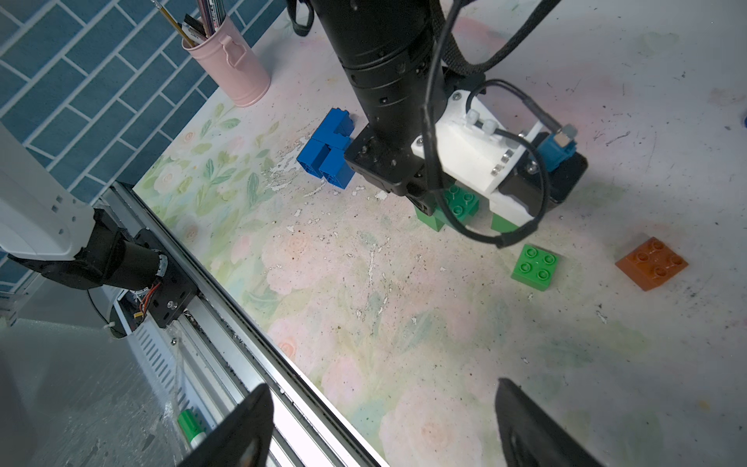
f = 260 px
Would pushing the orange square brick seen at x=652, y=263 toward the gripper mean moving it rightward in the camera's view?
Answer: No.
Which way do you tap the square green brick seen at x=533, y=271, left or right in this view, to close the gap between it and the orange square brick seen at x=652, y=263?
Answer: Right.
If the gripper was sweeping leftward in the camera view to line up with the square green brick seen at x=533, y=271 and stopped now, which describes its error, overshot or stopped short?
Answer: Overshot.
